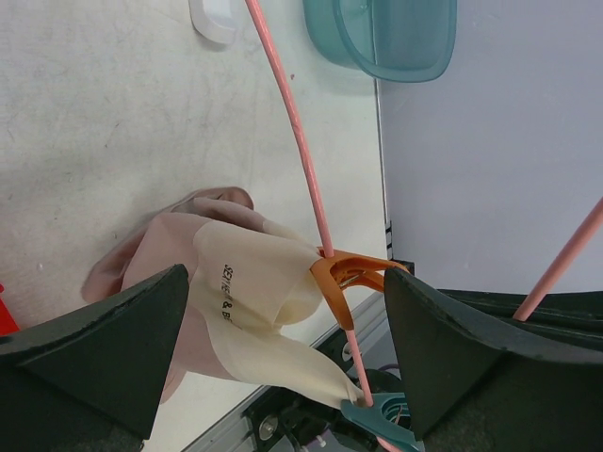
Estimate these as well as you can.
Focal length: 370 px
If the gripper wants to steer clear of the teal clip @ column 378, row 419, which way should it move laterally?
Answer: left
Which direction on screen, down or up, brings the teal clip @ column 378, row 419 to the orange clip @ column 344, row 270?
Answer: up
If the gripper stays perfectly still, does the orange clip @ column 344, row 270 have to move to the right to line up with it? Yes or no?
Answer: no
